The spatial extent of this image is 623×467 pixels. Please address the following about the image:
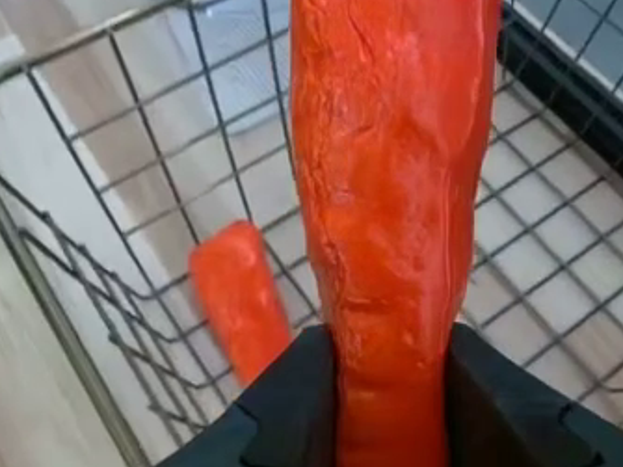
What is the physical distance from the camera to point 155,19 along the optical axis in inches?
14.78

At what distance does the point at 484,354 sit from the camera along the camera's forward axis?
0.090 metres

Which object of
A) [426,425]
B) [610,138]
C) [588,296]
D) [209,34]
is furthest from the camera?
[209,34]

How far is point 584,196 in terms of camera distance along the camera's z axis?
0.316 metres

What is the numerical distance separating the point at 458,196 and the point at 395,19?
0.092ft

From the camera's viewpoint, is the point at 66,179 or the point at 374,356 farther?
the point at 66,179

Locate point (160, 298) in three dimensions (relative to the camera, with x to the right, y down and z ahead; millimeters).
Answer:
(-70, 31, 284)

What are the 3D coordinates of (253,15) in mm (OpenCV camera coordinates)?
(-35, -134, 377)

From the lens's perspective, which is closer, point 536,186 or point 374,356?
point 374,356

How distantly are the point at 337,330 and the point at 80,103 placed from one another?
0.298m

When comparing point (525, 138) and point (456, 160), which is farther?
point (525, 138)

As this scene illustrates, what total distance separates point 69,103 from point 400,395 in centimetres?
31.0

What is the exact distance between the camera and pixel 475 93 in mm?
94

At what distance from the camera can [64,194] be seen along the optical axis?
0.314 metres

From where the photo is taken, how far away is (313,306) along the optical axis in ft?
0.935

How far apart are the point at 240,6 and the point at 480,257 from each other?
0.216 metres

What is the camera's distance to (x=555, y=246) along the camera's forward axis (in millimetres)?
301

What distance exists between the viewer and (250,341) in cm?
24.7

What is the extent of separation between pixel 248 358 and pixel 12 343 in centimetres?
11.4

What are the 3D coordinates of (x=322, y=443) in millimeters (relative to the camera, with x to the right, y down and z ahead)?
(2, 28, 78)

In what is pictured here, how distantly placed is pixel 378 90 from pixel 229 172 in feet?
0.781

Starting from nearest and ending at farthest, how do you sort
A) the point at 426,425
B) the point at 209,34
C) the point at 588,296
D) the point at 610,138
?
the point at 426,425 → the point at 588,296 → the point at 610,138 → the point at 209,34

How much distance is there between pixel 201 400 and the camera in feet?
0.862
